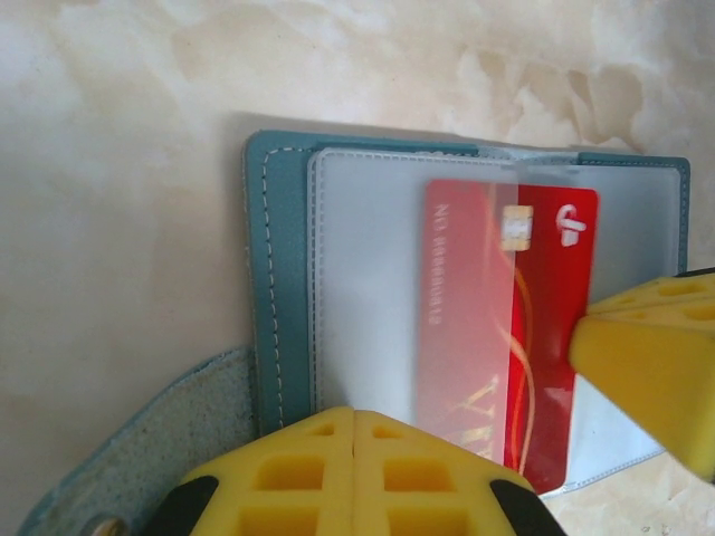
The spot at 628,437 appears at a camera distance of 14 centimeters.
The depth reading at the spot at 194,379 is 8 centimeters.
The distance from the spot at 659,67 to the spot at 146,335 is 18 centimeters.
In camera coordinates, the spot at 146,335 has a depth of 8 centimeters.
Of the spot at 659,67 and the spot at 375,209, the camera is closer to the spot at 375,209.
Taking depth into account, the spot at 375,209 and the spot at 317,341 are 3 centimeters apart.
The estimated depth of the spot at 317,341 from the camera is 9 centimeters.
